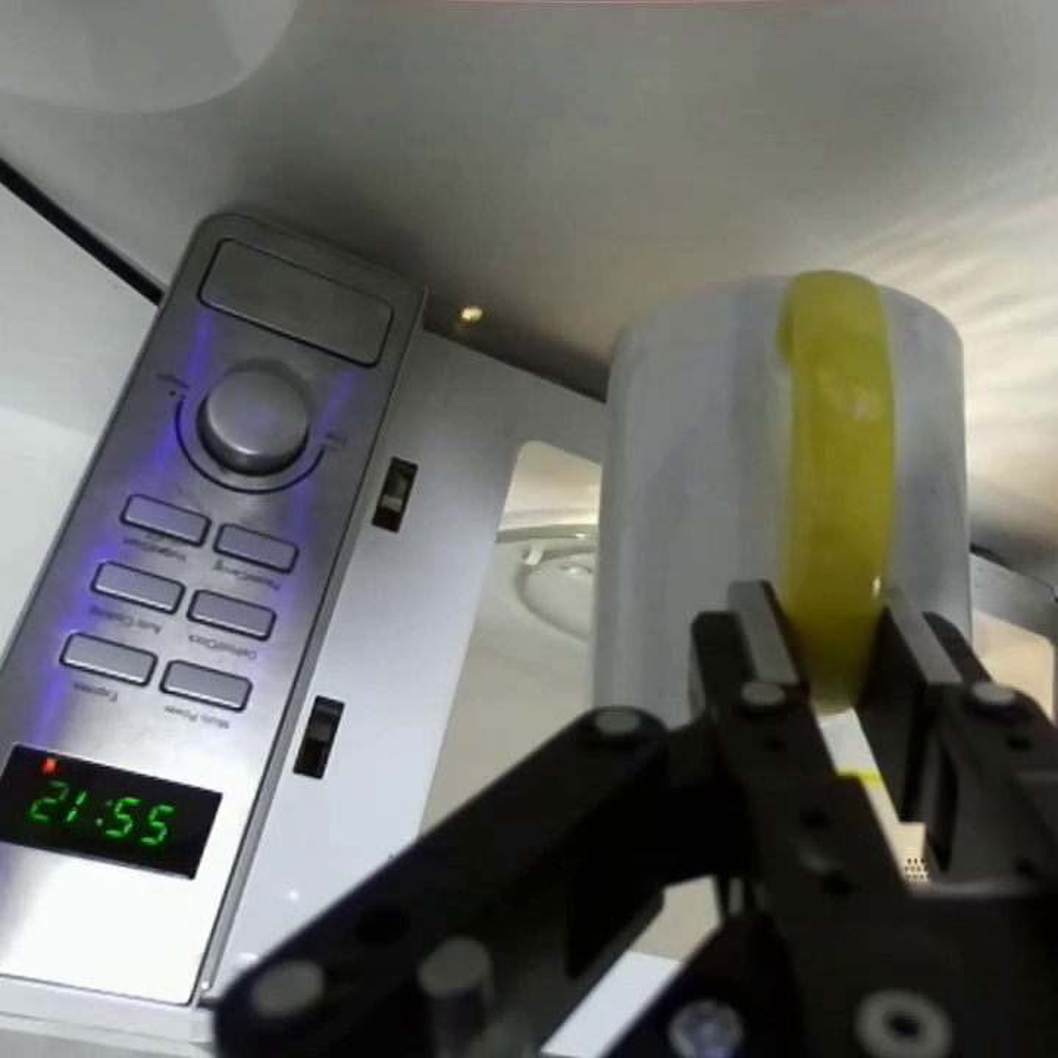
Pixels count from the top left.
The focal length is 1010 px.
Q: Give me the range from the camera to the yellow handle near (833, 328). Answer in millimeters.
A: 162 millimeters
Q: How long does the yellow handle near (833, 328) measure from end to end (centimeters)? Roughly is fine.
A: 7 centimeters
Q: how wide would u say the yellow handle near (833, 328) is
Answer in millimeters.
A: 16 millimeters
